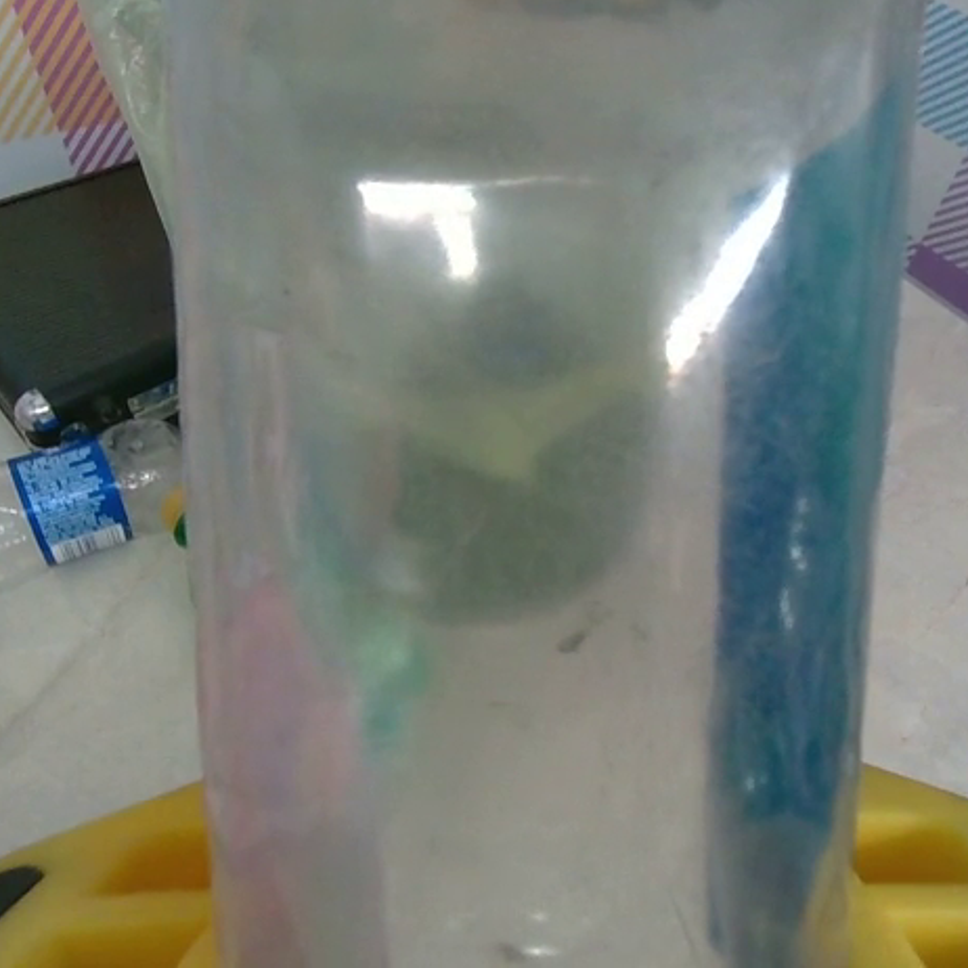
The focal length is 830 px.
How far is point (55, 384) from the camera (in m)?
0.423
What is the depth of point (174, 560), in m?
0.437
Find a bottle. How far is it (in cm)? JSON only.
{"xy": [13, 518], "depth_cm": 38.7}
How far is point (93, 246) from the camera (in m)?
0.500
